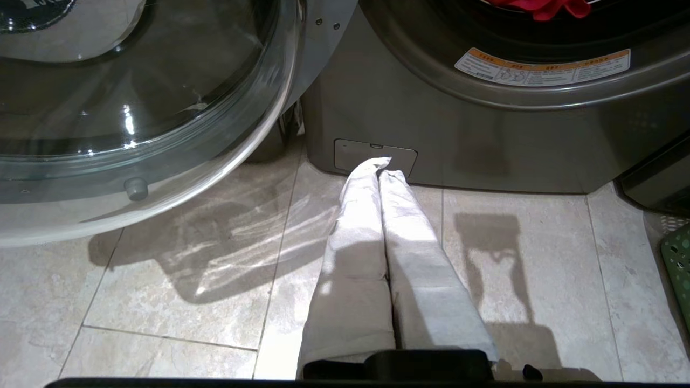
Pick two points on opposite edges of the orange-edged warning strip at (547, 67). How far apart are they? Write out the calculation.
Real span ≈ 24.5 cm
Opposite edges: (455, 67), (628, 68)
Span in pixels = sqrt((628 - 455)^2 + (68 - 67)^2) = 173 px
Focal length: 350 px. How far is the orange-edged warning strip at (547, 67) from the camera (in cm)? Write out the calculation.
Distance from the camera = focal length * real span / span in pixels = 350 * 24.5 / 173 = 49.6 cm
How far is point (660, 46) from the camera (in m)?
0.47
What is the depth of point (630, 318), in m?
0.68
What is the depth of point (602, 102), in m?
0.52
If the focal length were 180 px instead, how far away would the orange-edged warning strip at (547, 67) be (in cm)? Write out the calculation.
Distance from the camera = focal length * real span / span in pixels = 180 * 24.5 / 173 = 25.5 cm
